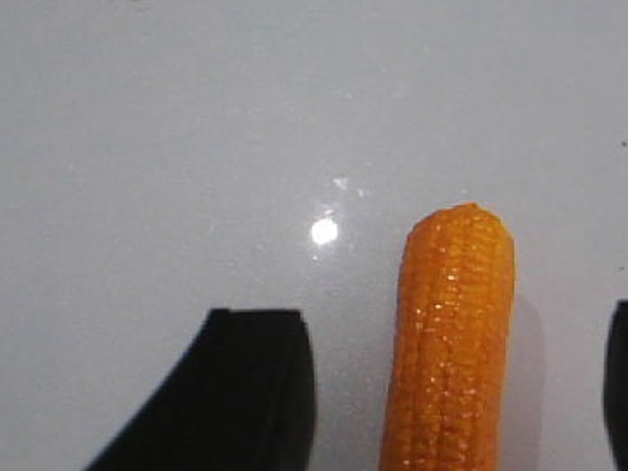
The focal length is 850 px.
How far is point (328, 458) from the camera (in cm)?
32.0
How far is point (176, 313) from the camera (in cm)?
35.9
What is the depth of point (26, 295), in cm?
36.8
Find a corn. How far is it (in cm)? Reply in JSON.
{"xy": [439, 454], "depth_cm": 27.7}
